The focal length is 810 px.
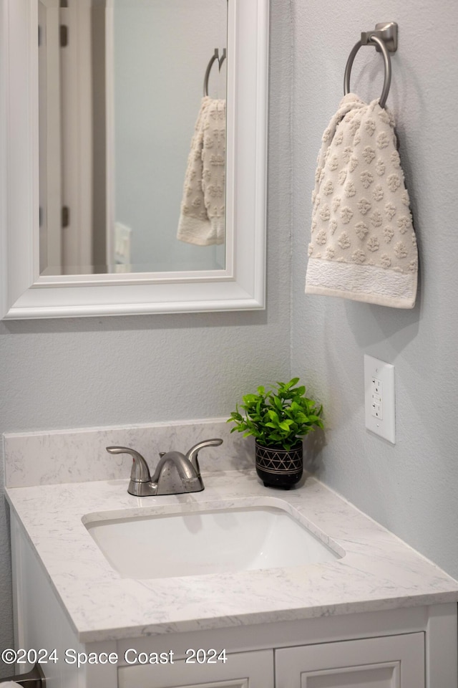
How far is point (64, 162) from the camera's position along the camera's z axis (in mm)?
1614

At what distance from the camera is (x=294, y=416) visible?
5.29 feet

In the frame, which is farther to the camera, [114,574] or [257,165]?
[257,165]

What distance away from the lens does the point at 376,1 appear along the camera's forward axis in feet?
4.38

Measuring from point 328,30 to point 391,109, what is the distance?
325mm

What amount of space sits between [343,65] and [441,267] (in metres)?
0.50

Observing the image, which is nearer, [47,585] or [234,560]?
[47,585]

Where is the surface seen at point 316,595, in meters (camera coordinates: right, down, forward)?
(0.13, 0.36, 1.16)

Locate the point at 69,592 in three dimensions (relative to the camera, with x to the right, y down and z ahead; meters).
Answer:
(-0.23, 0.36, 1.17)

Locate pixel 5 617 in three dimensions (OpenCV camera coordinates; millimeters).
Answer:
(-466, 569, 1698)

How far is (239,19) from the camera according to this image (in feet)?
5.53

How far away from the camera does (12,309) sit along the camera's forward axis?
163cm

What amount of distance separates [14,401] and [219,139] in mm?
690

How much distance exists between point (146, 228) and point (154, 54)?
35 centimetres

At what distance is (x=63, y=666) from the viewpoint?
4.00ft

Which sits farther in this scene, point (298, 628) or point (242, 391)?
point (242, 391)

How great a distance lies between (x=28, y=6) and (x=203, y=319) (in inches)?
27.8

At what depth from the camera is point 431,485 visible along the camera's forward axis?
1.24 m

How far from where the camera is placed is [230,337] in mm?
1780

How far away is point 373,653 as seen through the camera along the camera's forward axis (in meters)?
1.19

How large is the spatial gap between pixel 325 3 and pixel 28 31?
573 mm
